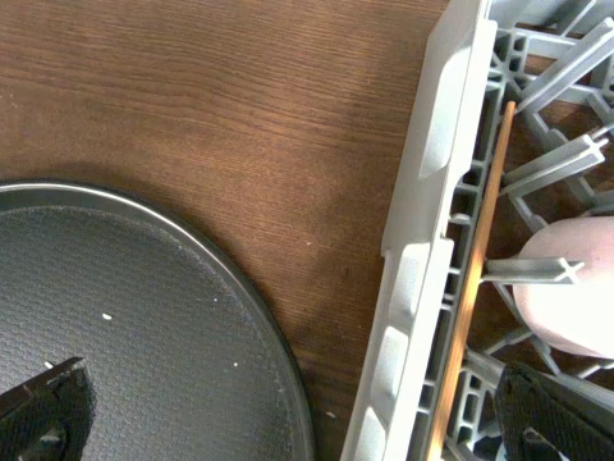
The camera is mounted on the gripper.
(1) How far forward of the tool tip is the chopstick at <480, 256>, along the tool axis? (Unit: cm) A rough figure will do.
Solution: about 14 centimeters
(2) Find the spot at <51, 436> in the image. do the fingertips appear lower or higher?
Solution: higher
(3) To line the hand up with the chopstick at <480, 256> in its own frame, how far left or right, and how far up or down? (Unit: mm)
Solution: 110 millimeters to the right; 43 millimeters down
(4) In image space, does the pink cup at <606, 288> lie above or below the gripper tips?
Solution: above
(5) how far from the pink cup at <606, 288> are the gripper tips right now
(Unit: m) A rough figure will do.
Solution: about 0.15 meters
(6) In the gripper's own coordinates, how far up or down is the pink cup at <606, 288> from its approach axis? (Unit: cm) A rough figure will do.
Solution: 2 centimeters down
